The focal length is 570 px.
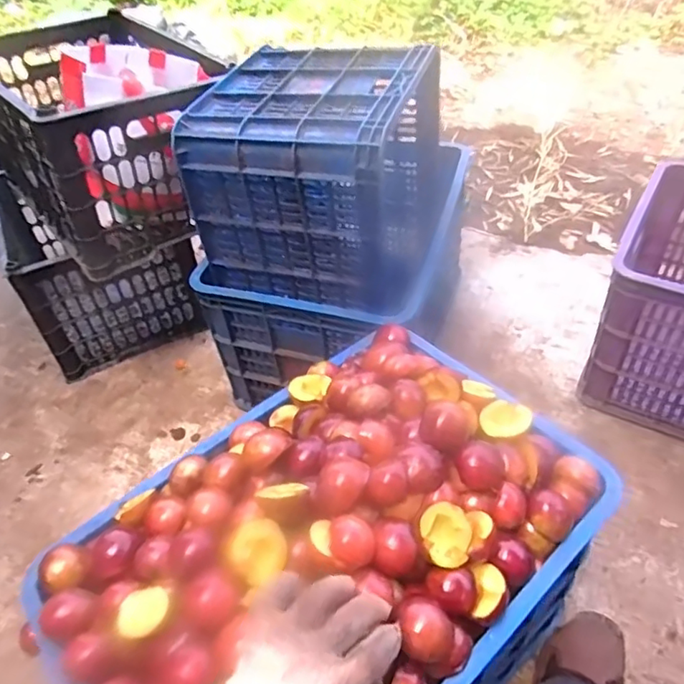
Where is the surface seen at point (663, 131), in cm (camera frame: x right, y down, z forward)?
(102.6, -67.1, 180.3)

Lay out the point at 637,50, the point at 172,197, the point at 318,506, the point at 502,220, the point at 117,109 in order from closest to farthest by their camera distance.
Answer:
1. the point at 318,506
2. the point at 117,109
3. the point at 172,197
4. the point at 502,220
5. the point at 637,50

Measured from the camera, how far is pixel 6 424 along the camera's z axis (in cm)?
117.7

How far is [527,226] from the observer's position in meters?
1.485

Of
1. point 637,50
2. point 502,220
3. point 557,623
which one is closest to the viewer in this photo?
point 557,623

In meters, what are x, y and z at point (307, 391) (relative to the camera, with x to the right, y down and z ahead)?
(-0.042, 0.061, 0.696)

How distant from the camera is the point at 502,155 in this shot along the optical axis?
1.736 meters

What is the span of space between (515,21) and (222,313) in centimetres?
219.3

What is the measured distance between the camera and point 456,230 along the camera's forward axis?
1.095 m

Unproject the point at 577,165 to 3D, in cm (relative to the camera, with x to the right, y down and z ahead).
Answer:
(70.0, -52.5, 168.0)

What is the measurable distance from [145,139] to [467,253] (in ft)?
2.607

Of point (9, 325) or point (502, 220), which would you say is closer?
point (9, 325)

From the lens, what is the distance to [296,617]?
0.404m

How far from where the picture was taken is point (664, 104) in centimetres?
197.8

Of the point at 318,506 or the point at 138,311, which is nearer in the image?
the point at 318,506

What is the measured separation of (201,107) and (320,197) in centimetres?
23.2

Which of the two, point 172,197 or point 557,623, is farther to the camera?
point 172,197

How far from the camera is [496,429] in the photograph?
59.8cm

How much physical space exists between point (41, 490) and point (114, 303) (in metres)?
0.391

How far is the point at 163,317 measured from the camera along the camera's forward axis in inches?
50.45

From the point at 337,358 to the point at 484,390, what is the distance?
0.197m

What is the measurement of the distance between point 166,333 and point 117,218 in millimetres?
369

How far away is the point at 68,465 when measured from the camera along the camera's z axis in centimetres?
108.3
